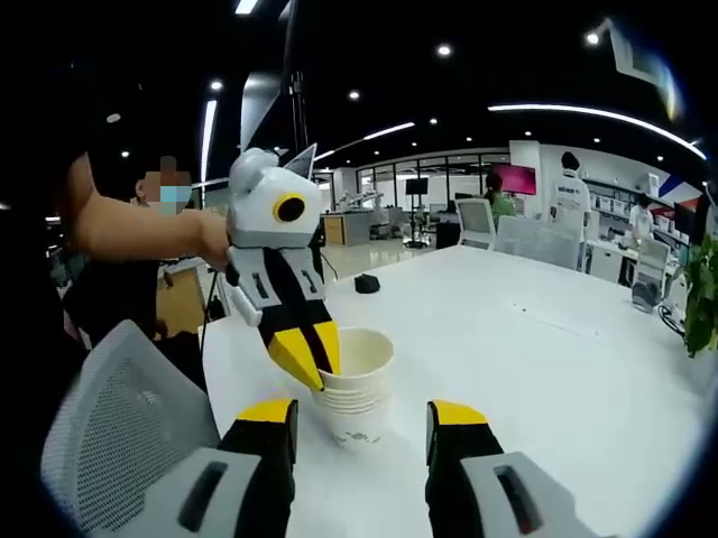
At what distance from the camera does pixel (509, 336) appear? Roughly 37.0 centimetres from the viewpoint.
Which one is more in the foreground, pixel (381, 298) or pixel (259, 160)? That's pixel (259, 160).
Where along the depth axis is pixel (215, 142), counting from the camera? Roughly 331.1 centimetres from the viewpoint.
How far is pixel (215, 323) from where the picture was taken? The depth is 50.3 centimetres.
